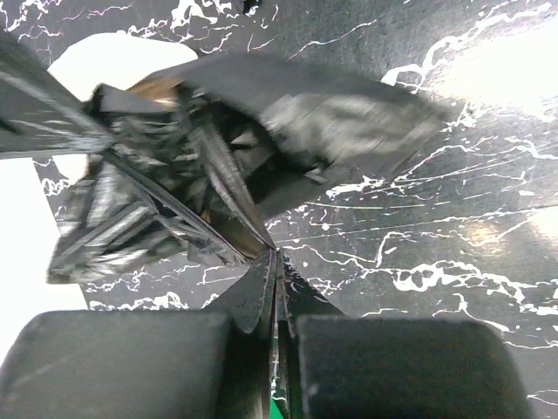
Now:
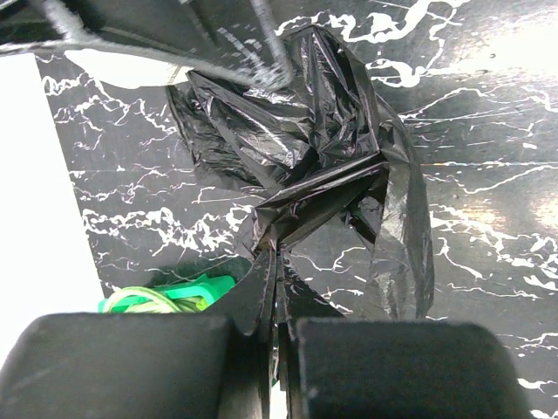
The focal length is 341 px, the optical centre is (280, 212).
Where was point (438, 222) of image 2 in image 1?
[450, 278]
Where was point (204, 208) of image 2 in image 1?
[210, 288]
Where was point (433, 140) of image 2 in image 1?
[428, 199]
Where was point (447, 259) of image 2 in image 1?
[468, 315]
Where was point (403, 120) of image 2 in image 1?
[394, 182]
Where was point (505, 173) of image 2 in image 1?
[508, 222]
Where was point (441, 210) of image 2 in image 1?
[450, 266]
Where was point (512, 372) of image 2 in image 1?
on the gripper
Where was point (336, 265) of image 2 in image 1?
hidden
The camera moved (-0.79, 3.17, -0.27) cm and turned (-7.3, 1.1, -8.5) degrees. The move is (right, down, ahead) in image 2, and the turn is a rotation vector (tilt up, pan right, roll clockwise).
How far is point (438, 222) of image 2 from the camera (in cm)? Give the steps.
In image 1: (450, 278)
Lens distortion: small
Corrected for the turn = (450, 278) rotated by (7.3, -1.1, 8.5) degrees = (430, 257)
Disparity in y = 257 - 222 = 35 px
Pixels from centre = 257 - 212 = 45 px
Depth = (focal length * move down - pixels from centre * move ahead) / disparity = (341 * 3.17 - 45 * (-0.27)) / 35 = (1080.97 - (-12.15)) / 35 = 1093.12 / 35 = 31.2 cm
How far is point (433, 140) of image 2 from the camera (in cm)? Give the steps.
In image 1: (428, 199)
Lens distortion: small
Corrected for the turn = (428, 199) rotated by (7.3, -1.1, 8.5) degrees = (425, 177)
Disparity in y = 177 - 140 = 37 px
Pixels from centre = 177 - 212 = -35 px
Depth = (focal length * move down - pixels from centre * move ahead) / disparity = (341 * 3.17 - (-35) * (-0.27)) / 37 = (1080.97 - 9.45) / 37 = 1071.52 / 37 = 29.0 cm
